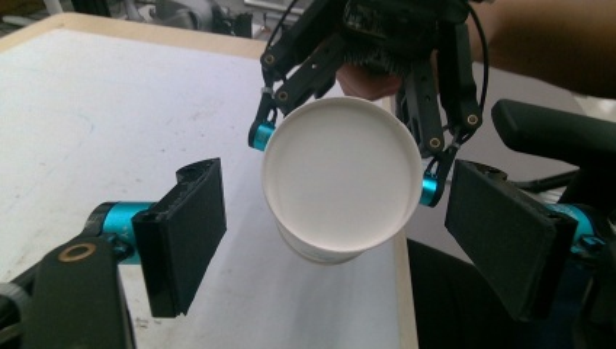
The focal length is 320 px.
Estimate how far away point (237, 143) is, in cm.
32.7
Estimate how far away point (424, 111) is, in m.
0.161
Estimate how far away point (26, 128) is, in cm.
30.9
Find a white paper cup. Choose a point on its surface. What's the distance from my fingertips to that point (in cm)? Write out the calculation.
Where the fingertips would meet: at (334, 195), depth ≈ 11.4 cm
White paper cup: at (340, 175), depth ≈ 11.6 cm
Ahead = object depth - fingertip depth = 11.6 - 11.4 = 0.2 cm
Right of the fingertips ≈ 0.2 cm
Down from the fingertips ≈ -0.7 cm
Straight-line distance = √(ahead² + right² + down²) = √(0.2² + 0.2² + (-0.7)²) = 0.8 cm
